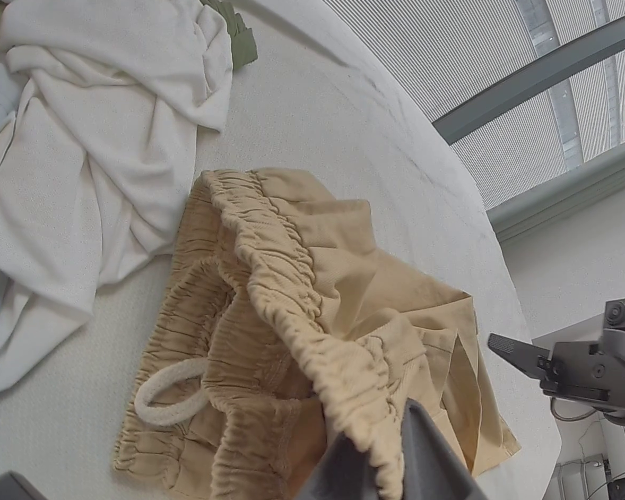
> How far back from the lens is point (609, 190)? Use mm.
1160 millimetres
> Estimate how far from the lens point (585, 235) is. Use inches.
51.0 inches
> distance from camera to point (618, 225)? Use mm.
1115 millimetres
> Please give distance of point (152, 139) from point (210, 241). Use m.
0.066 metres
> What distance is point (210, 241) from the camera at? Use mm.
146 millimetres
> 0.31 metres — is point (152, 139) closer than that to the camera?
yes
